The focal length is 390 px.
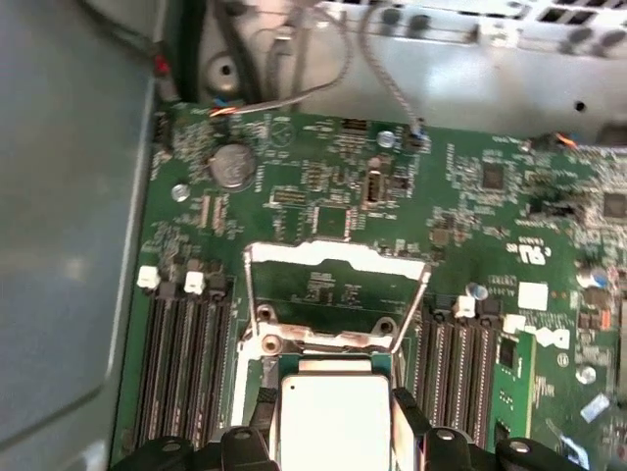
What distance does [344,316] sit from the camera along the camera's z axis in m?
0.179

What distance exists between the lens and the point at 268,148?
185 mm

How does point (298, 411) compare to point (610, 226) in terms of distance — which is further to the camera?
point (610, 226)

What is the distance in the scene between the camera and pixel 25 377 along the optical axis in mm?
121

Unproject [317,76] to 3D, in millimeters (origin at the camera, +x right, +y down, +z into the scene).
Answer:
(2, -86, 204)

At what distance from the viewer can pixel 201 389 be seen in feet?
0.575

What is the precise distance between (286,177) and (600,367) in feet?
0.555

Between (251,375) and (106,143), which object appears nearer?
(106,143)

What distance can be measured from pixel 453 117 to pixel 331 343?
5.11 inches

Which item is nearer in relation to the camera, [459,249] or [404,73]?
[459,249]

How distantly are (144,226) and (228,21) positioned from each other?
11.6 centimetres

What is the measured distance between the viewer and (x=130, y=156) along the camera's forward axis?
172 millimetres

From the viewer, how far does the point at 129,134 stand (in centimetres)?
16.9

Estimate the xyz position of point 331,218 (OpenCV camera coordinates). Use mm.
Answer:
(8, -10, 182)

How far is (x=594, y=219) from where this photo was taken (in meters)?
0.180

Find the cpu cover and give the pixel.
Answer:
[338, 257]

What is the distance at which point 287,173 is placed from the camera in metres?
0.184

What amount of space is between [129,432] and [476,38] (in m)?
0.259
